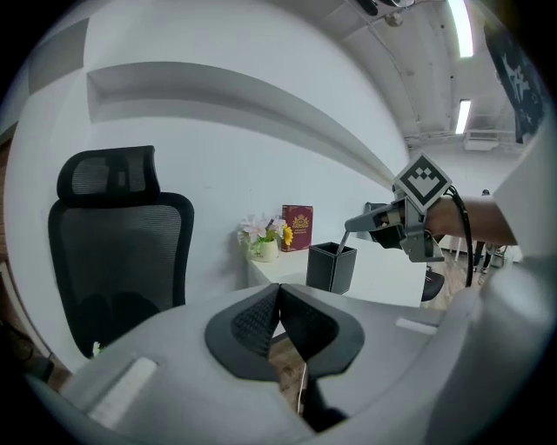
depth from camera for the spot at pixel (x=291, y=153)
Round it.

Roughly 26 inches.

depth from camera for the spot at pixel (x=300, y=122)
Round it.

Roughly 27 inches.

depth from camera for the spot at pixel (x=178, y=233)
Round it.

Roughly 12 inches.

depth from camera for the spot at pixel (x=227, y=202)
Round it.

Roughly 21 inches.

